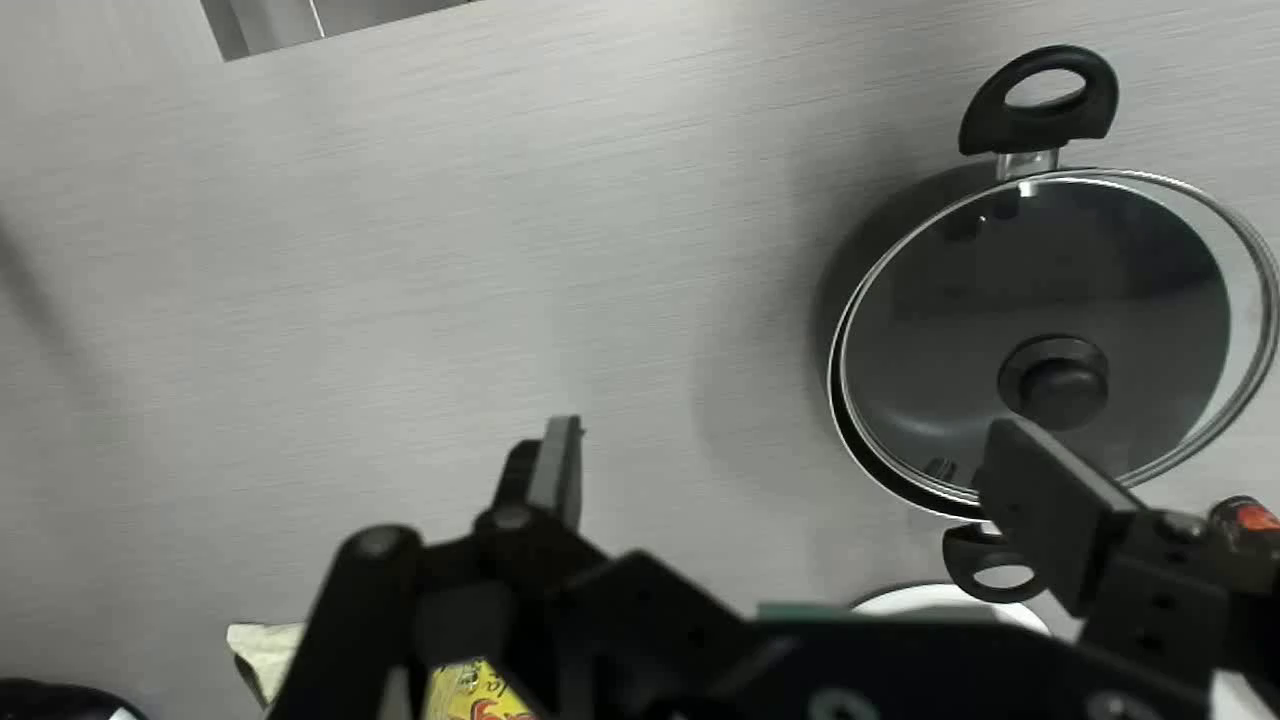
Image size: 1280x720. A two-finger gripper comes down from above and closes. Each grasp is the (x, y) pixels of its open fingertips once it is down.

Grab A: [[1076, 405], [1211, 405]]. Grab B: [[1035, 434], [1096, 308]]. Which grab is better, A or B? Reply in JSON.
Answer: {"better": "B", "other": "finger_hits_object"}

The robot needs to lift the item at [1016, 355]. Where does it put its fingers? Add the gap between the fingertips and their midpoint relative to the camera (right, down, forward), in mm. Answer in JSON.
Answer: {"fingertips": [[984, 400], [1117, 338]], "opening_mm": 83, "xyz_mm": [257, 5, 465]}

